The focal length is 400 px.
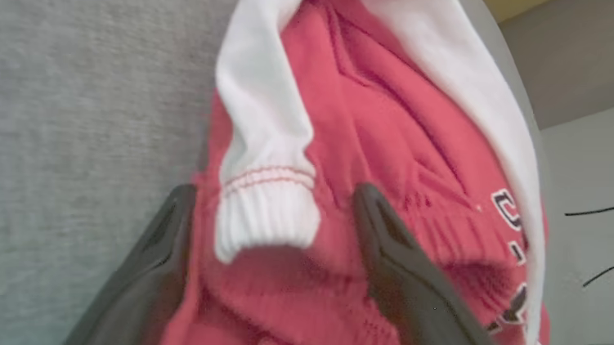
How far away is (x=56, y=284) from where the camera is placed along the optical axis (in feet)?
0.273

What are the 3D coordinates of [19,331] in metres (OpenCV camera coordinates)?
(-0.058, 0.033, 0.076)

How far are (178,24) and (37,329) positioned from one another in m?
0.097

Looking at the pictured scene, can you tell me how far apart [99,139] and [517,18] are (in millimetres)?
894

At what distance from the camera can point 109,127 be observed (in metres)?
0.101

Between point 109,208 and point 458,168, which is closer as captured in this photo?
point 109,208

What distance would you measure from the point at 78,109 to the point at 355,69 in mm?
89

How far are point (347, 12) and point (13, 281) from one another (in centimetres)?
12.8

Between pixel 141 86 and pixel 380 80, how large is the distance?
79mm

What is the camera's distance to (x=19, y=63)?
0.088 meters

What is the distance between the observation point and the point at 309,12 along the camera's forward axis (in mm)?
135

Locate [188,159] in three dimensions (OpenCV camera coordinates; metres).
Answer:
(-0.036, -0.004, 0.118)

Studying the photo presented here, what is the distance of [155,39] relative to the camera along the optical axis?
0.120 meters

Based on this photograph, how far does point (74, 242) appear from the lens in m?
0.088

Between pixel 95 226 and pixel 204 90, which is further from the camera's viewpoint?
pixel 204 90

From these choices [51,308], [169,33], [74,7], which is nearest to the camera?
[51,308]

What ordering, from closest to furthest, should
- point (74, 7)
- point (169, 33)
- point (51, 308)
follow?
point (51, 308) → point (74, 7) → point (169, 33)

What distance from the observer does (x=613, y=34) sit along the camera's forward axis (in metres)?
0.711

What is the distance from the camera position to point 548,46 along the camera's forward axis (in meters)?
0.771

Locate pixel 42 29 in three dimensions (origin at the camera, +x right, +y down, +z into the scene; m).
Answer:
(-0.067, -0.036, 0.094)

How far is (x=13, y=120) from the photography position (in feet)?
0.276

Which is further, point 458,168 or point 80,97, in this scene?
point 458,168

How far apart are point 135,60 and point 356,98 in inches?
2.71
